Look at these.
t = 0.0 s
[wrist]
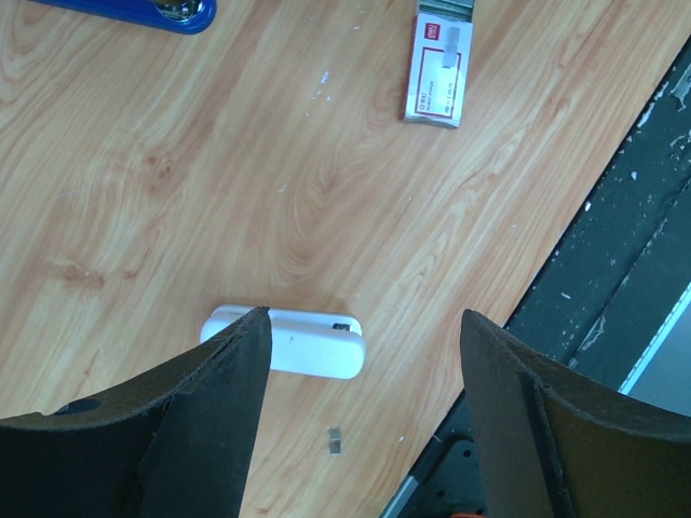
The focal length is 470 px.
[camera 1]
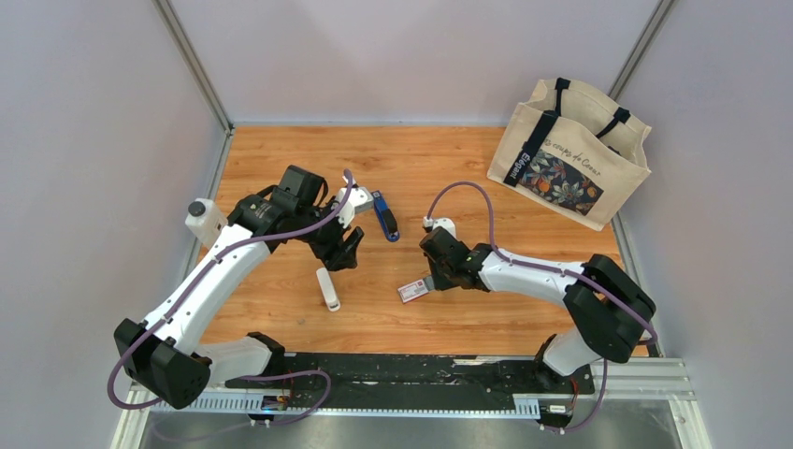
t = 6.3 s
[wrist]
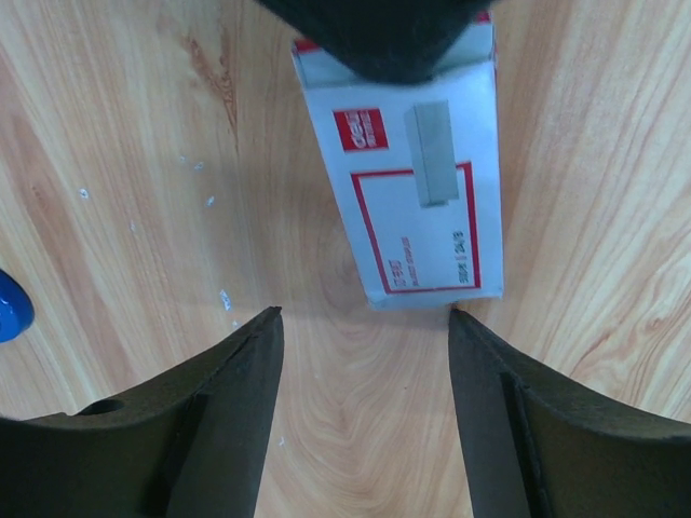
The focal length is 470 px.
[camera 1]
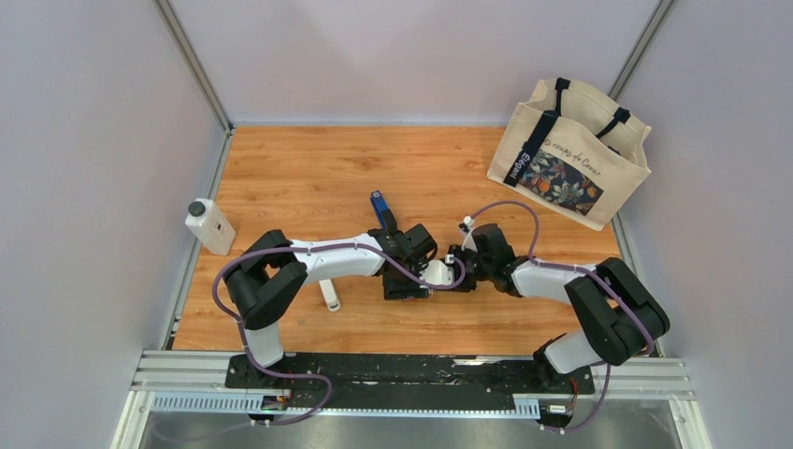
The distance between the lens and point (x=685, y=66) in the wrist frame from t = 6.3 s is 10 cm.
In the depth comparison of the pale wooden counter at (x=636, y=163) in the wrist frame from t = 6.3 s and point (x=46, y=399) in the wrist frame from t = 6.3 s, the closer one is the pale wooden counter at (x=636, y=163) in the wrist frame from t = 6.3 s.
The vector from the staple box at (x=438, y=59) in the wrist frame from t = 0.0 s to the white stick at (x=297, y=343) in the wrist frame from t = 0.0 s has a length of 21 cm.
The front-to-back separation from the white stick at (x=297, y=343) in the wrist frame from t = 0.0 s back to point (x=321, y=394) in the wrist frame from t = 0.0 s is 6 cm.
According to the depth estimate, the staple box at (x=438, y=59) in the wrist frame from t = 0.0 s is 31 cm from the camera.
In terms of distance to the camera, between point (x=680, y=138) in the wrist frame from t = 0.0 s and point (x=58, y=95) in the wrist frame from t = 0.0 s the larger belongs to point (x=680, y=138) in the wrist frame from t = 0.0 s.
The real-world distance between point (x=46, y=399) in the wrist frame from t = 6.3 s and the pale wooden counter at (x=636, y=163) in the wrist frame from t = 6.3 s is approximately 25 cm.
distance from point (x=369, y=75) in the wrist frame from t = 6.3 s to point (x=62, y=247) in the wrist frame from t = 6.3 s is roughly 13 cm
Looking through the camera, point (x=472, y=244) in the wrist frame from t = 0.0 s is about 35 cm away.
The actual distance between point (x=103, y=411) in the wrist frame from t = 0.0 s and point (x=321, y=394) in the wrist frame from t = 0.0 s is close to 29 cm.
